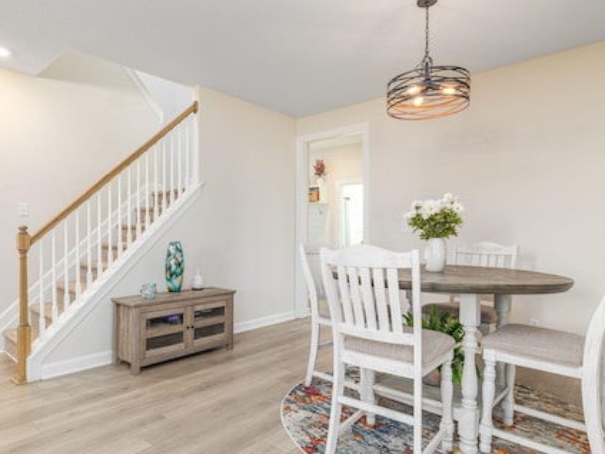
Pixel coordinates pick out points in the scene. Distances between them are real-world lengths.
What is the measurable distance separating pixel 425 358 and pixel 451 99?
1766 millimetres

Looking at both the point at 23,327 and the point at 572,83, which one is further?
the point at 572,83

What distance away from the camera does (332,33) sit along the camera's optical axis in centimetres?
300

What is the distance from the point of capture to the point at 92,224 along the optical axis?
401 cm

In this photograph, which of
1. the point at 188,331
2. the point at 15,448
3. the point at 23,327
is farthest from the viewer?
the point at 188,331

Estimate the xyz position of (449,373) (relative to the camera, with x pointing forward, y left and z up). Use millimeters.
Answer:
(2120, -747, -754)

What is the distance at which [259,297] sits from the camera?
461 centimetres

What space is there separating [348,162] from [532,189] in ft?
12.6

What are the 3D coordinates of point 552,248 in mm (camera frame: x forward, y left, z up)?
(3463, -2022, -180)

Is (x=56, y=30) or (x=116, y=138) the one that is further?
(x=116, y=138)

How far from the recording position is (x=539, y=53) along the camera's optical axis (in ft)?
11.4

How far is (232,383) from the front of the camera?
2.86 meters

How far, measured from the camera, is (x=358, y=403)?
2.03 m

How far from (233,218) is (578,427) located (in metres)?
3.29

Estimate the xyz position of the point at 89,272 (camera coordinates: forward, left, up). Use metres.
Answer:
(3.09, 1.75, -0.37)

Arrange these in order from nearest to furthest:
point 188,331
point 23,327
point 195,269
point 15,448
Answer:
point 15,448, point 23,327, point 188,331, point 195,269

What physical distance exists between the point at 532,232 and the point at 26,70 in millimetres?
4744

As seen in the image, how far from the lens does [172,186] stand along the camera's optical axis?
380 cm

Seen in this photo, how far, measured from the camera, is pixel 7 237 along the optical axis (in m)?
3.49

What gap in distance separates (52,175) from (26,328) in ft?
5.80

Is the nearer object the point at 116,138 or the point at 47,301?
the point at 47,301

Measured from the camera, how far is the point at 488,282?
6.45 ft

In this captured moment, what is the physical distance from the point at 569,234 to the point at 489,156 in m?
0.91
